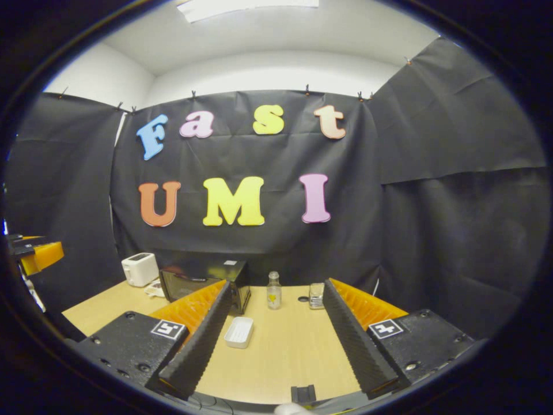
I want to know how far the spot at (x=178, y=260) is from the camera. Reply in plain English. The depth is 97.4 cm.
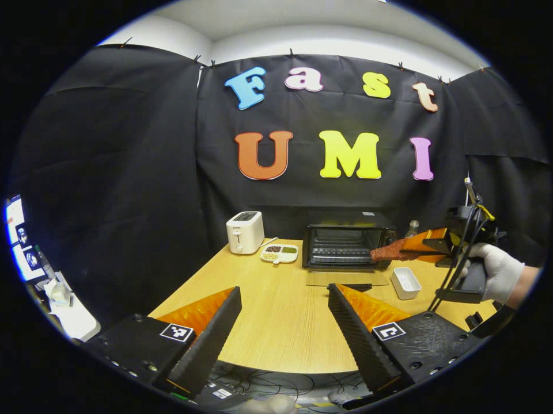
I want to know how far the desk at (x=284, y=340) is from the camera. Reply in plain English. The depth is 30.7 cm.
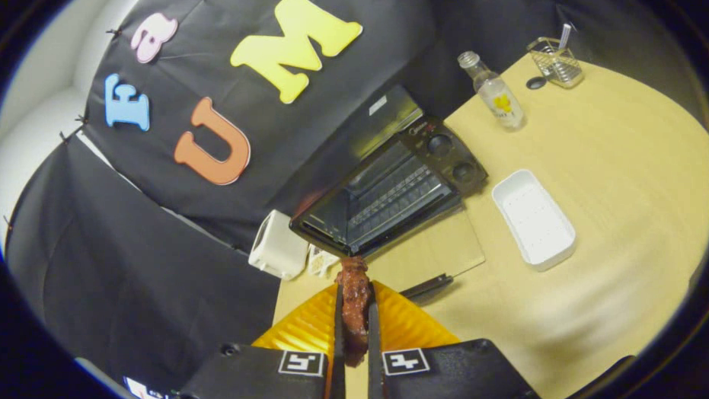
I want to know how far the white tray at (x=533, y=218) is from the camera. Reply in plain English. The depth is 27.3 cm.
